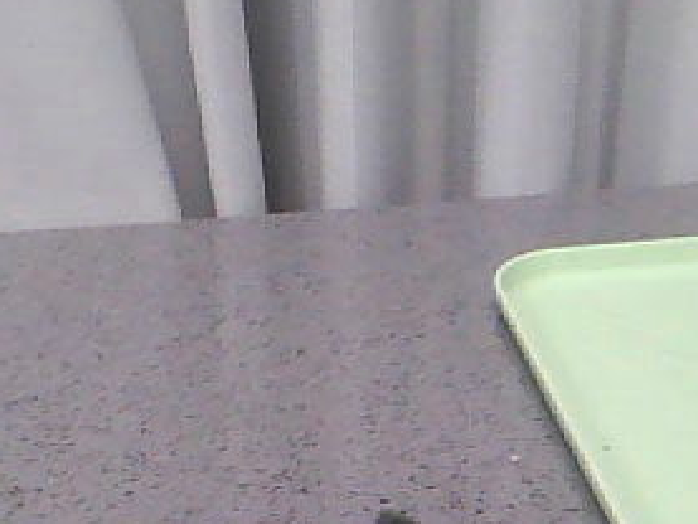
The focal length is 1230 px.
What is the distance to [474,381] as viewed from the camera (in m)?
0.473

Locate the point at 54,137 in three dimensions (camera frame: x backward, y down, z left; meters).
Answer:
(-0.619, -0.061, 0.146)

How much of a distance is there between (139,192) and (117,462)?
0.233m

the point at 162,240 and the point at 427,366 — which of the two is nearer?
the point at 427,366

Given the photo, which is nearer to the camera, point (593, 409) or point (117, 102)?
point (593, 409)

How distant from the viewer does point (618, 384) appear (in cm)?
46.1

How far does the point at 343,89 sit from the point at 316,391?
0.682 ft

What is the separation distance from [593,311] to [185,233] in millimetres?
217

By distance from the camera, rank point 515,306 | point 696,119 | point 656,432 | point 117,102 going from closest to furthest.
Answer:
point 656,432, point 515,306, point 117,102, point 696,119

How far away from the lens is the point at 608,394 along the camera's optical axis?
45.5 cm

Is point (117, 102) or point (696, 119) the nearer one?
point (117, 102)

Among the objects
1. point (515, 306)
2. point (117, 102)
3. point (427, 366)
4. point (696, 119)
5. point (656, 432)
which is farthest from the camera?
point (696, 119)

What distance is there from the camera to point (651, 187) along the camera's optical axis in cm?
67.0

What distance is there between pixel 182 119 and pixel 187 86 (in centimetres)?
1.7

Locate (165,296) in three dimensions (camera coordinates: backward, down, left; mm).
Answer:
(-558, 15, 83)

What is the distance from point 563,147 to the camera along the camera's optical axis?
660 mm

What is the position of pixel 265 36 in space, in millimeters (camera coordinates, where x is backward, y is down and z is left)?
(-626, -112, 41)

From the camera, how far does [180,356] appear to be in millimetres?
503

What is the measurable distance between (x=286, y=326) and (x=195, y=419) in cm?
8.1

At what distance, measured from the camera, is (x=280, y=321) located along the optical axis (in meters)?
0.529

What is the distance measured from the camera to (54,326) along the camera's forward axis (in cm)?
53.2

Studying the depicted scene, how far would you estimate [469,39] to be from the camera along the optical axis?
63.9 cm

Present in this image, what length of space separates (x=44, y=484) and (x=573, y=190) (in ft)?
1.186
